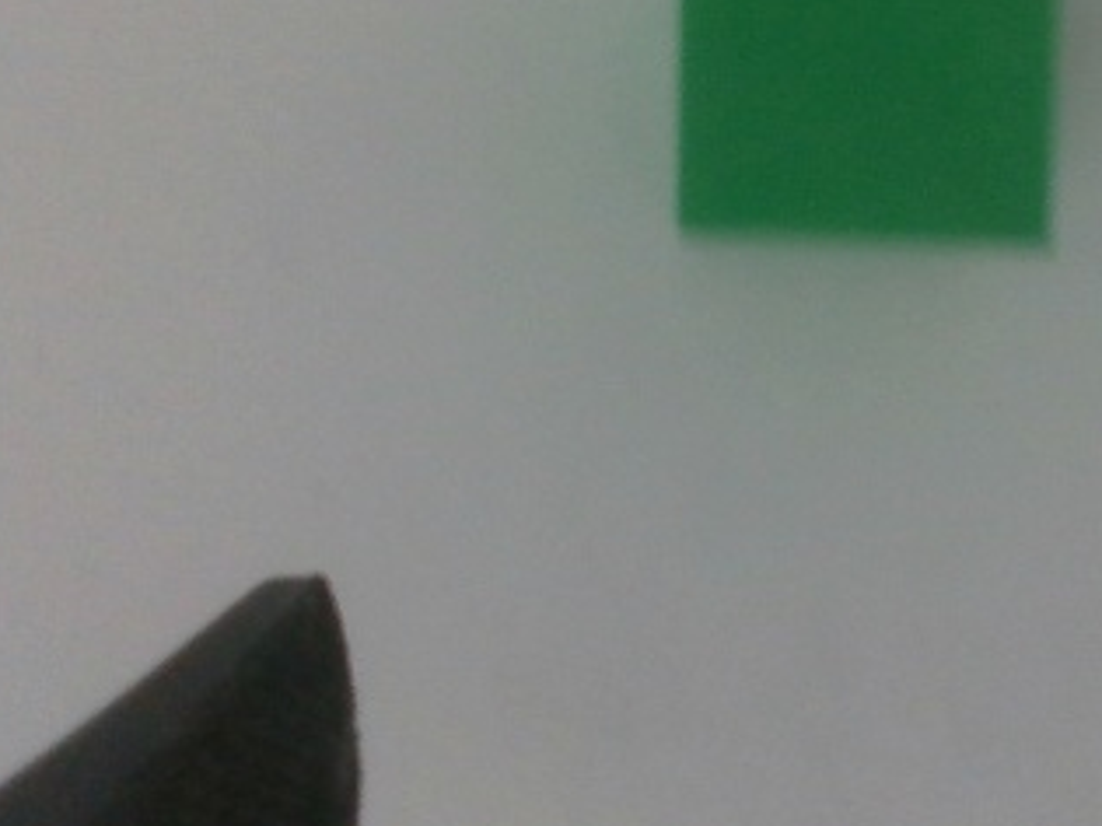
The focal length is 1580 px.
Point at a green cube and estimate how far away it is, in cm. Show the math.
Pixel: (865, 40)
Endpoints: (679, 35), (1056, 46)
Size in pixels = sqrt((1056 - 679)^2 + (46 - 35)^2) = 377 px
True size: about 4.8 cm
Distance = focal length * true size / size in pixels = 1580 * 4.8 / 377 = 20.1 cm
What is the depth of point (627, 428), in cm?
25.2
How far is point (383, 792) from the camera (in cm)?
25.0
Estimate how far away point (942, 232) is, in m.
0.203
